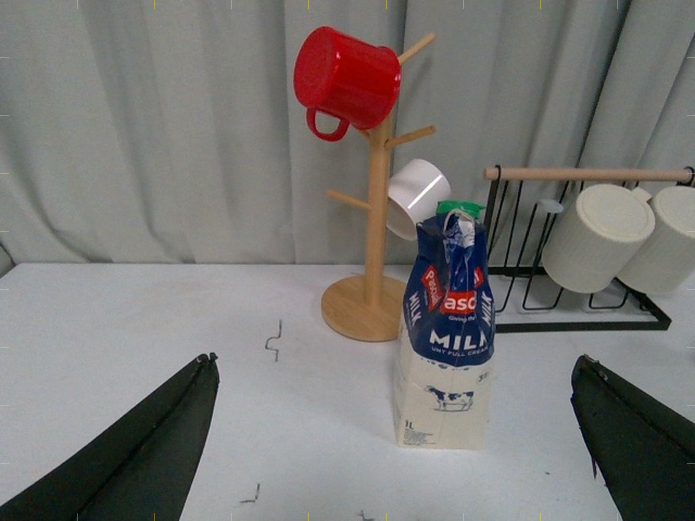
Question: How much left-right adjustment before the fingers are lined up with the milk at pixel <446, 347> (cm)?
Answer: 5.9 centimeters right

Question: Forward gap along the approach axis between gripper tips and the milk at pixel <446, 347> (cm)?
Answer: 15.0 centimeters

